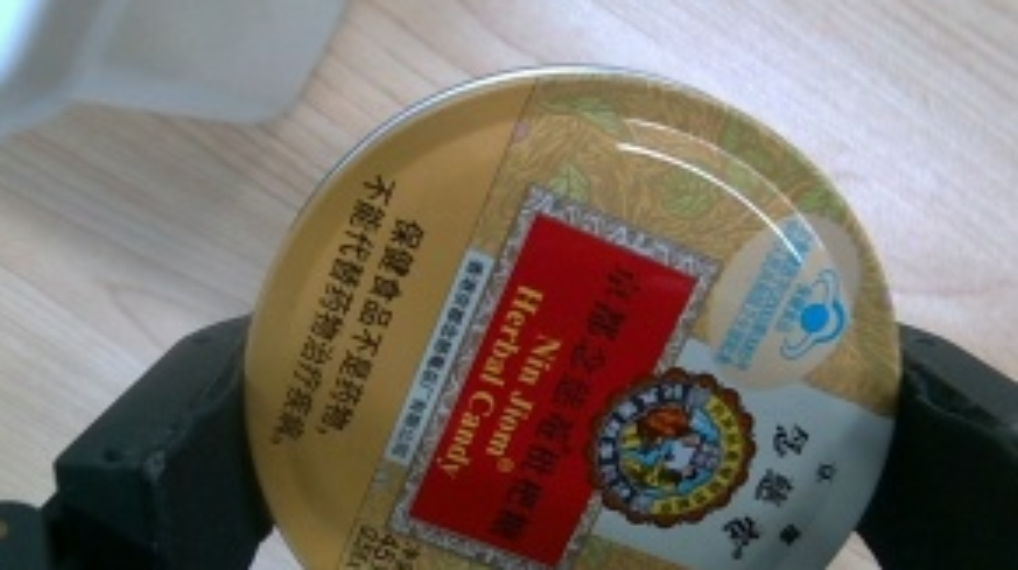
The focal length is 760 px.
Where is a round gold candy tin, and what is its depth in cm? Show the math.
Position in the image: (571, 354)
Edges: (291, 241), (854, 522)
Size in the image = √((854 − 291)² + (522 − 241)²) = 629 px
Physical size ≈ 6.8 cm
Distance = focal length × physical size ÷ size in the image = 760 × 6.8 ÷ 629 = 8.2 cm
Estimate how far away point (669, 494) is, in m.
0.083
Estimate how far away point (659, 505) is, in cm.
8.3
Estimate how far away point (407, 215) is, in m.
0.075
